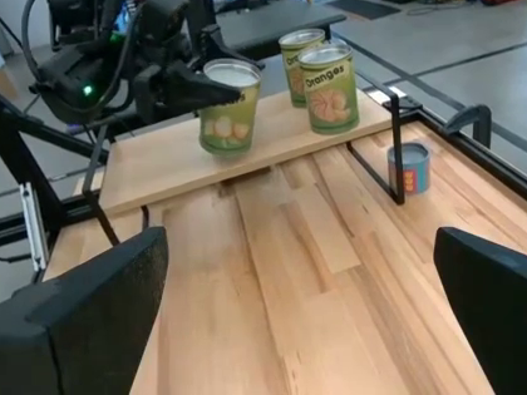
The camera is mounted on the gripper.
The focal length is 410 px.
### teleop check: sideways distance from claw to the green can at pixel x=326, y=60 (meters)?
Right by 0.058 metres

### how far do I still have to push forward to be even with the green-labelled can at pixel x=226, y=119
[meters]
0.398 metres

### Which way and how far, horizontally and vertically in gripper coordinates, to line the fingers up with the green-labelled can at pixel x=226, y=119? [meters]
Left by 0.064 metres / down by 0.060 metres

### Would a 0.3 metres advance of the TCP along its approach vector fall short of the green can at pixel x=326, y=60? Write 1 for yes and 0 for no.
1

